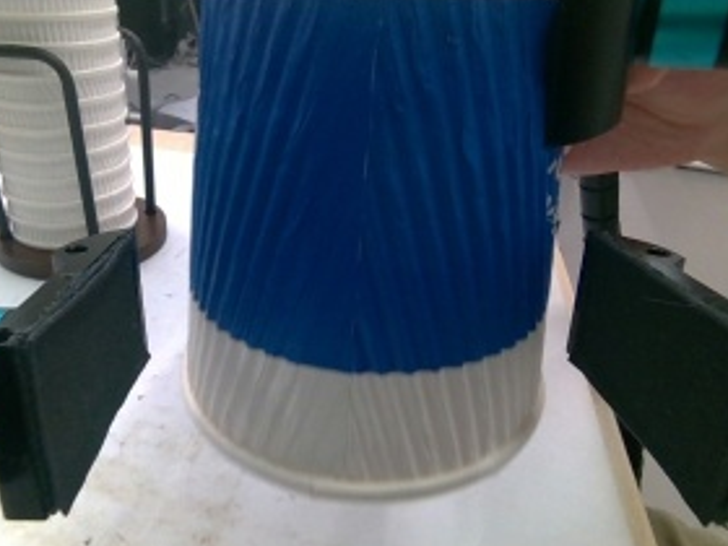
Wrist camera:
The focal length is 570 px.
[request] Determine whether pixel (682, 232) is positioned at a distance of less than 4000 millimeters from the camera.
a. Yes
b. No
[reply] a. Yes
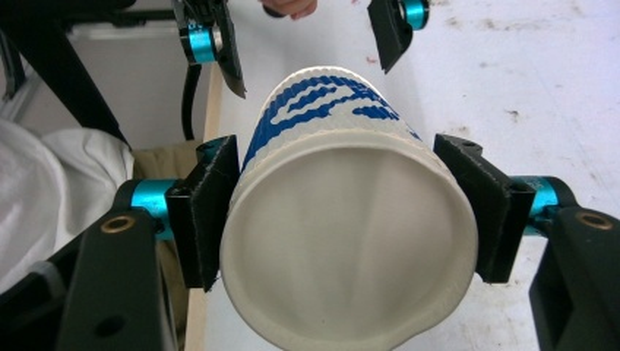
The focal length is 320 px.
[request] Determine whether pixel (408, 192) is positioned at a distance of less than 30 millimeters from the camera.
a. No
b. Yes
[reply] a. No
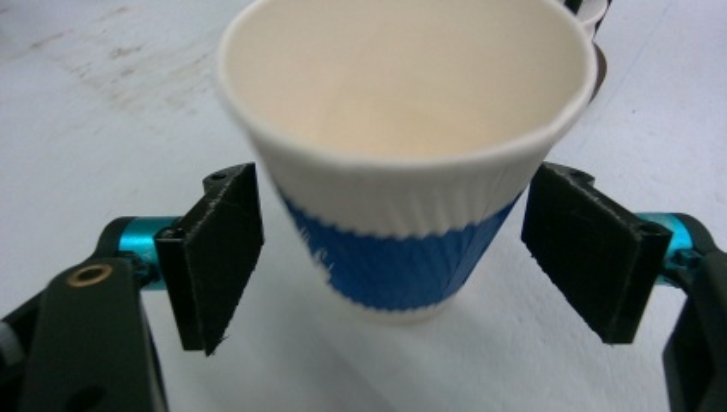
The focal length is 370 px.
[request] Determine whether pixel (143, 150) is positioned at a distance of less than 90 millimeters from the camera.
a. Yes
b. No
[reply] b. No
